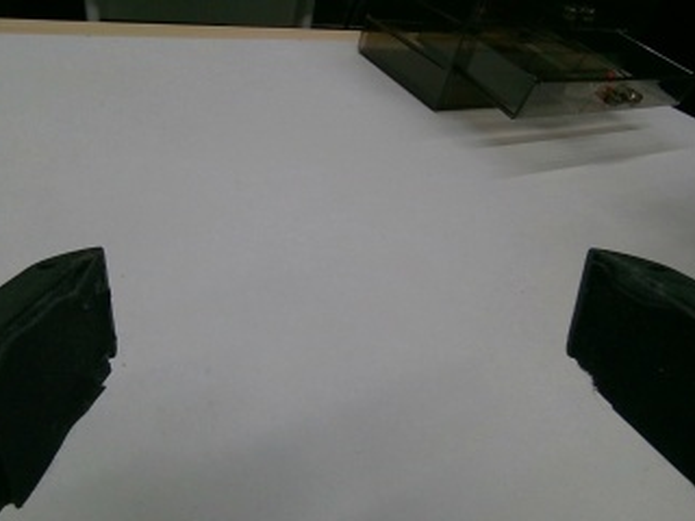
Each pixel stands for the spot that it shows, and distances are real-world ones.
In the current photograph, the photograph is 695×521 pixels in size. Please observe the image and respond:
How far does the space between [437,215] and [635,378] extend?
21.7cm

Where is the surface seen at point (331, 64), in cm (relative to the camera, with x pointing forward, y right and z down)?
(44.9, -1.6, -18.8)

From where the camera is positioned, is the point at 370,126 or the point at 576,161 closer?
the point at 370,126

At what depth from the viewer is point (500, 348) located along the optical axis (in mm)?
223

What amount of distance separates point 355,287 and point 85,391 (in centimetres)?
15.9

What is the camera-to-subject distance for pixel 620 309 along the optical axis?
84 mm

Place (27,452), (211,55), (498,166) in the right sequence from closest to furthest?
(27,452), (498,166), (211,55)

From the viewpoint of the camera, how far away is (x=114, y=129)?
0.926 ft

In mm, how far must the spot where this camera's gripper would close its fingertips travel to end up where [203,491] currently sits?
85

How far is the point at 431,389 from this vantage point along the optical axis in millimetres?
195

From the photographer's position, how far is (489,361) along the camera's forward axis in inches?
8.46

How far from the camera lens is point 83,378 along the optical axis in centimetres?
7.7

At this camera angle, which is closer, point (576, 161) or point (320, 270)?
point (320, 270)

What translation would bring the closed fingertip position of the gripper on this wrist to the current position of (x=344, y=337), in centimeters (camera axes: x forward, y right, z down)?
(9.1, -0.2, 2.6)

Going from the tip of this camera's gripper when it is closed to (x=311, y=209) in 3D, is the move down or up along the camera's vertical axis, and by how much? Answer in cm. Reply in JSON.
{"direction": "up", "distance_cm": 3.7}

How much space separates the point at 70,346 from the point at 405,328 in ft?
0.53

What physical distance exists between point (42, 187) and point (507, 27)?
1.188 feet

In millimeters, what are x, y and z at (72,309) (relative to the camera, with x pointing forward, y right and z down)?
(74, -45, 8)

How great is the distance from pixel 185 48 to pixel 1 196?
243mm

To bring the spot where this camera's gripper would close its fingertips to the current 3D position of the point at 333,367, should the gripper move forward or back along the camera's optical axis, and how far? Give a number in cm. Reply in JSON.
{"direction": "forward", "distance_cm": 7.8}

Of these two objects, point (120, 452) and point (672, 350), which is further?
point (120, 452)

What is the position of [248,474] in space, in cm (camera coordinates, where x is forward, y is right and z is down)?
(15.2, -3.2, 7.0)

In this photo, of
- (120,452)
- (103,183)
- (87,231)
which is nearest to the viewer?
(120,452)

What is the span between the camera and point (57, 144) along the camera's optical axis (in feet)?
0.84

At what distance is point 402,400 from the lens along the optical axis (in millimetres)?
188

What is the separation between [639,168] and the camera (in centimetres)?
42.7

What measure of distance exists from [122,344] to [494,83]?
32.2cm
